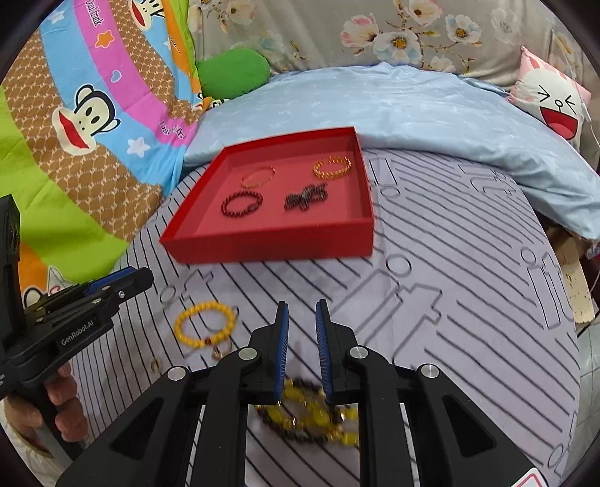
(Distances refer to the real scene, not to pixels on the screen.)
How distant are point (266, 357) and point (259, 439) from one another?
0.13m

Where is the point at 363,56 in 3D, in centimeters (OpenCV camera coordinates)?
(28.4, -89.2, 75.1)

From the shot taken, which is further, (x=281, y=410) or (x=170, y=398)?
(x=281, y=410)

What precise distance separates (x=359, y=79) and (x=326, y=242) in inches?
31.63

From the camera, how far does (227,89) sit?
0.78 metres

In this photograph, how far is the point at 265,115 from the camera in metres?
0.51

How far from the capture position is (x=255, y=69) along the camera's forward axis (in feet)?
2.63

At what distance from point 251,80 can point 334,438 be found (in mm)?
1151

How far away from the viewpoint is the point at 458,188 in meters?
0.27

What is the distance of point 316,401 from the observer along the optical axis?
0.486ft

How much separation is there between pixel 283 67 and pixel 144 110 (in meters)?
0.75

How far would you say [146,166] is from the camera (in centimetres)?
43.9

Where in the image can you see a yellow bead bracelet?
(204, 329)

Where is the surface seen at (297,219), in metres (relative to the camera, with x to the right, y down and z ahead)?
(-0.005, -0.040, 0.287)

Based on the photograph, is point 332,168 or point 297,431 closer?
point 297,431

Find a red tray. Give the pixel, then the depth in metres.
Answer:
(270, 244), 0.225 metres

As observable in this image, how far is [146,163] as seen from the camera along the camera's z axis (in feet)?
1.43

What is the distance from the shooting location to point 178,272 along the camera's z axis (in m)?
0.27

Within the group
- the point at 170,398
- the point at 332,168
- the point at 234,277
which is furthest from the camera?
the point at 332,168
